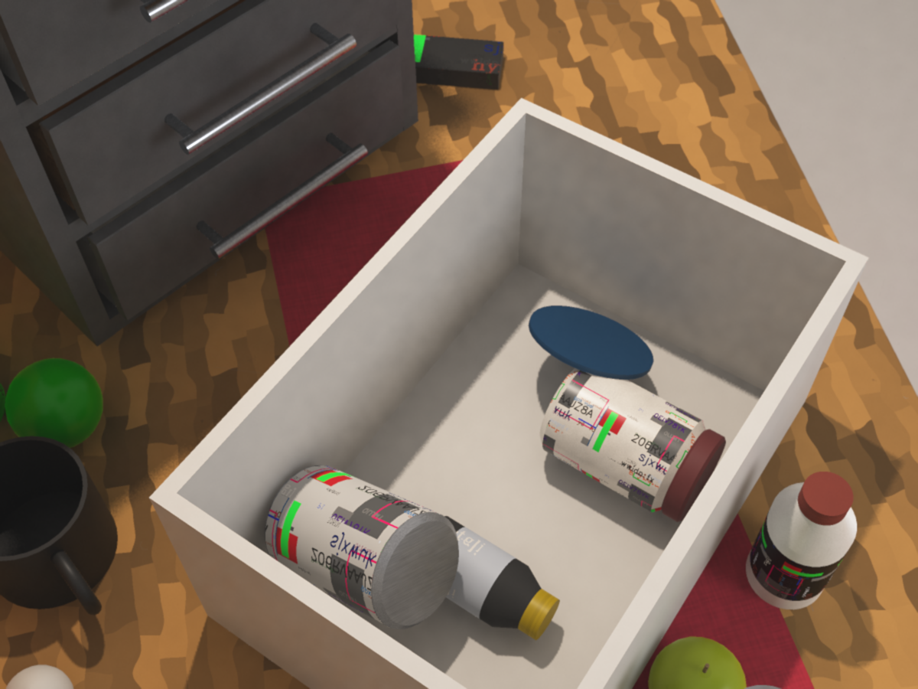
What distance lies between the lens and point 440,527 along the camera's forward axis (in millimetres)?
700

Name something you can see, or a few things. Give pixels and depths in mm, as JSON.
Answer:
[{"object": "jar", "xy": [631, 442], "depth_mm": 765}, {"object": "coaster", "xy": [590, 342], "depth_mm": 824}]

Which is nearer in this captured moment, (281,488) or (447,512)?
(281,488)

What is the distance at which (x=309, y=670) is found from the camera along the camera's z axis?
2.311 ft

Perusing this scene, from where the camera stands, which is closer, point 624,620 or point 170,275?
point 624,620

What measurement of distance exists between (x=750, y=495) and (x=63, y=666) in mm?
483

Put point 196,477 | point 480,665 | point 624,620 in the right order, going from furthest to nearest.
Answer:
point 480,665
point 196,477
point 624,620

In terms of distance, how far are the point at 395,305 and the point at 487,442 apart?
0.139 metres

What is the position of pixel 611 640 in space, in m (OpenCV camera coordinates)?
(0.078, 0.150, 0.584)

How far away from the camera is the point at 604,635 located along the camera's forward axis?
758mm

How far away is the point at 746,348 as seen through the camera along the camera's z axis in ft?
2.768

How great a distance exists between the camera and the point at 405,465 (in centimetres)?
83.3

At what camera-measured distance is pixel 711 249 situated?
2.591 ft

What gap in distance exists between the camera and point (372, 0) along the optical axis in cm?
87.7

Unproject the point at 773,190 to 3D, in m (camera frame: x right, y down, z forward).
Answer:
(0.270, -0.132, 0.987)

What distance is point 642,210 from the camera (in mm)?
803

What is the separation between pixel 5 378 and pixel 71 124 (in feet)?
0.805

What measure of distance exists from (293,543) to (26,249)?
334 millimetres
